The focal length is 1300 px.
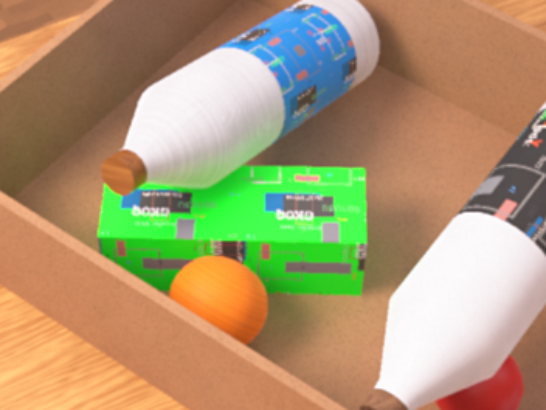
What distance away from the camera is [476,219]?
0.898m

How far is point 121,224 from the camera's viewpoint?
997 millimetres

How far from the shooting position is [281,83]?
103.1 centimetres

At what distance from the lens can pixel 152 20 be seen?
1.156m

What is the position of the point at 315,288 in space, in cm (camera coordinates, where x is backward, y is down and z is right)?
(-103.5, 6.6, 3.4)

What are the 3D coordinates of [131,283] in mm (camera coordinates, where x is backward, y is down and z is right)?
(-902, 54, -98)

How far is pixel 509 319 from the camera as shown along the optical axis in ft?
2.847

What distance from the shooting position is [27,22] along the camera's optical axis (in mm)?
2335

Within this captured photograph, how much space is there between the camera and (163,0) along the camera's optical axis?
115.5 centimetres

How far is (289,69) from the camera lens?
104.3 centimetres

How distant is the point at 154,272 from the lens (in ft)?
3.358
